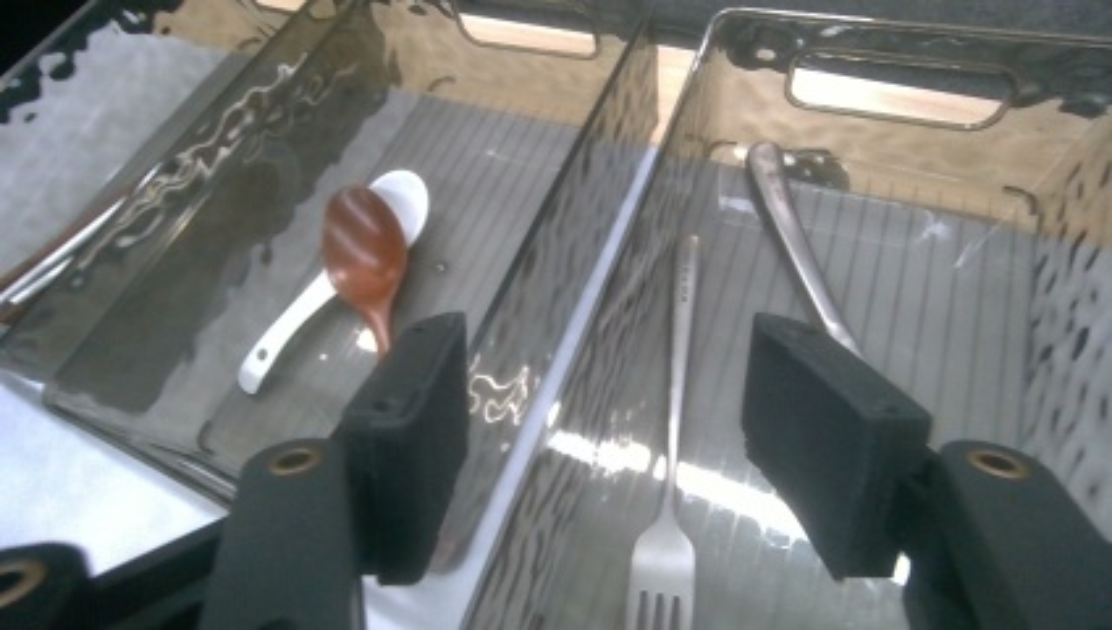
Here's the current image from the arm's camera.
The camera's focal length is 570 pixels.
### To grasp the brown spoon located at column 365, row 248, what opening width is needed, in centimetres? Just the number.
3.8

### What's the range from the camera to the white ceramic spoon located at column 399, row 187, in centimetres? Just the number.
29.0

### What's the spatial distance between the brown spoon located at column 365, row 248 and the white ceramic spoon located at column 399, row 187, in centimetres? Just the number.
4.1

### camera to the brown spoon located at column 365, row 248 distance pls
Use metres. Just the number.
0.269

